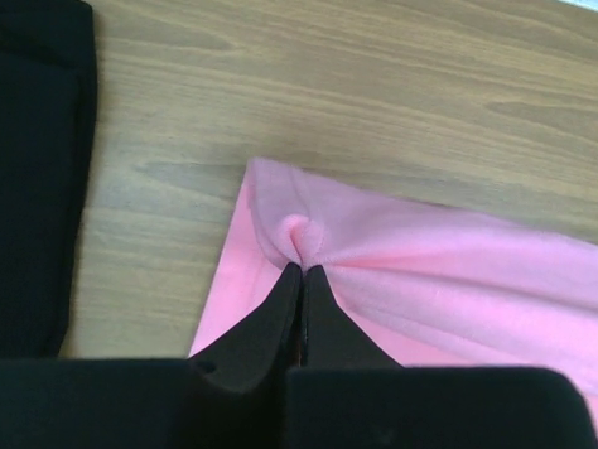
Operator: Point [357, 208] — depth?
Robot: Somewhere near 26.6 cm.
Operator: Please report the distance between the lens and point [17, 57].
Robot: Roughly 22.9 cm.
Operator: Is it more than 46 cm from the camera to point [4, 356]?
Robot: Nope
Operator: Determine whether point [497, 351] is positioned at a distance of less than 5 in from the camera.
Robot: Nope
